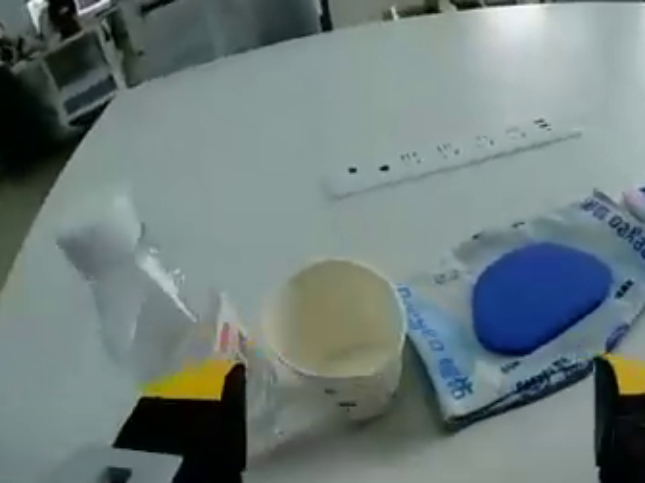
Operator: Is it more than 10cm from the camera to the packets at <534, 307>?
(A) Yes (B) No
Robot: A
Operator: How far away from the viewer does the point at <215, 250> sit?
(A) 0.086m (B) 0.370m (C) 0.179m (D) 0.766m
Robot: B
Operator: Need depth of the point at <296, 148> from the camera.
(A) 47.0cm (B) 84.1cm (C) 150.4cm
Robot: A
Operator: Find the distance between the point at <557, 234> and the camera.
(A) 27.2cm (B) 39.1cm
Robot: A
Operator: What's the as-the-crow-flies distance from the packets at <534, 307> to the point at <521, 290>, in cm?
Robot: 1.7cm
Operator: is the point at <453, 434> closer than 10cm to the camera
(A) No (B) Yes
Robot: A
